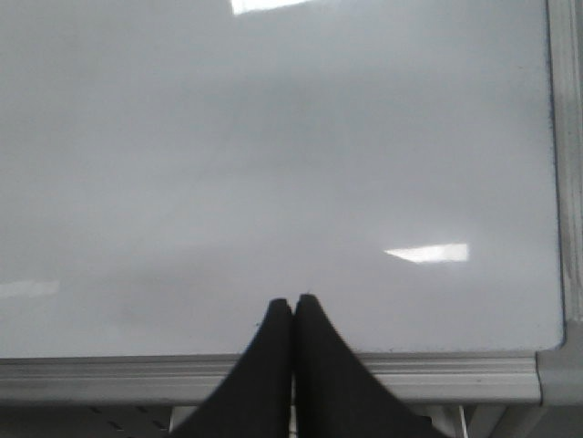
Measure the straight-line distance from the surface at column 203, row 341 to the surface at column 334, row 90. Use cm. Roughly is fine. Don't use digits.

Twelve centimetres.

Report the depth value at the surface at column 203, row 341. Use cm. Roughly is fine. Don't use digits.

Nineteen centimetres.

distance from camera to the surface at column 414, row 250? Use cm. Roughly is fine. Don't use digits.

Eighteen centimetres.

